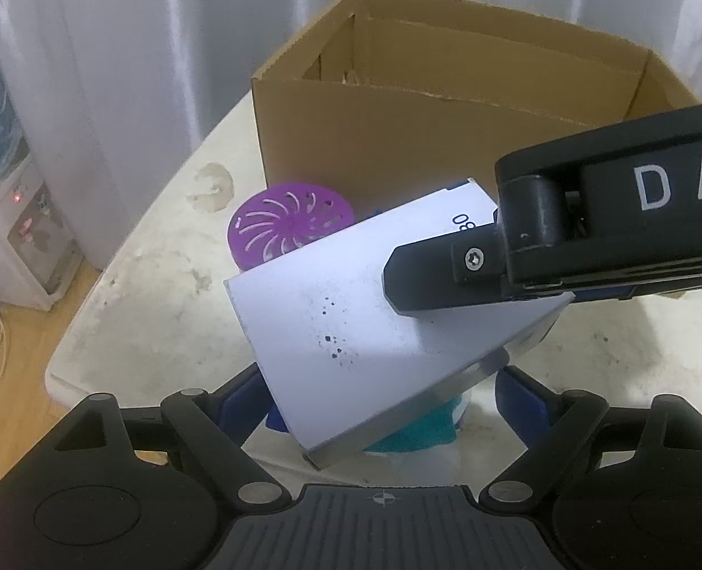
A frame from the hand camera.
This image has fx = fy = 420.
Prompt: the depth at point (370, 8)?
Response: Approximately 328 mm.

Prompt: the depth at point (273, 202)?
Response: Approximately 230 mm.

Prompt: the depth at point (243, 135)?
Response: Approximately 362 mm.

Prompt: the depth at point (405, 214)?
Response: Approximately 146 mm.

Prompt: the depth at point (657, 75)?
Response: Approximately 277 mm.

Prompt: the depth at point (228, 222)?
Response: Approximately 298 mm.

